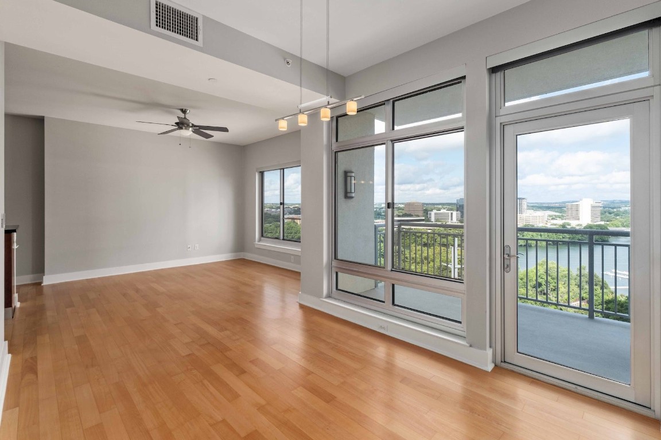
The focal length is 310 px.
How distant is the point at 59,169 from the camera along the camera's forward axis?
5605 millimetres

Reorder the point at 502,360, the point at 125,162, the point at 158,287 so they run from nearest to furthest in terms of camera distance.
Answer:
the point at 502,360 → the point at 158,287 → the point at 125,162

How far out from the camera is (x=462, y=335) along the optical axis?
2.95 meters

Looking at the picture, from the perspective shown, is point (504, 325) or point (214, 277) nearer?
point (504, 325)

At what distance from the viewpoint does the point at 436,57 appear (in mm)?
3076

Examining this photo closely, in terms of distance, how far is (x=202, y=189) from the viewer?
7.48 m

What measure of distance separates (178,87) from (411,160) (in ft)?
10.7

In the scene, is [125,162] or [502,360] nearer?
[502,360]

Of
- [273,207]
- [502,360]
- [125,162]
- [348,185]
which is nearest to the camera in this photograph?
[502,360]

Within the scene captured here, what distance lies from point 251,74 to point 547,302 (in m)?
3.50

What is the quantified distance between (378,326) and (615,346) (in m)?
1.99

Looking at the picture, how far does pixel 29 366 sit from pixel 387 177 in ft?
12.6

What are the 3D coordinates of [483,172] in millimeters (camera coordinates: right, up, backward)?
(1368, 427, -2744)

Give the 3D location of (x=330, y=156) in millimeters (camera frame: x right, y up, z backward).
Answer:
(4, 860, -4176)

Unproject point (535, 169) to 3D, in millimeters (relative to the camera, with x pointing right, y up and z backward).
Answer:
(1739, 426, -2609)

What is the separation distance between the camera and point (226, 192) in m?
7.94

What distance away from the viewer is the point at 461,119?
2.94m

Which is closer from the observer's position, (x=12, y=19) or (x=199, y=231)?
(x=12, y=19)

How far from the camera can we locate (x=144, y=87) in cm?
413

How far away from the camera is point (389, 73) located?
11.4 ft

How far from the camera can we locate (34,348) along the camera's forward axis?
119 inches

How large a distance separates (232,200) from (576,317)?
24.0 feet

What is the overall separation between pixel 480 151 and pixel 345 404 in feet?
7.76
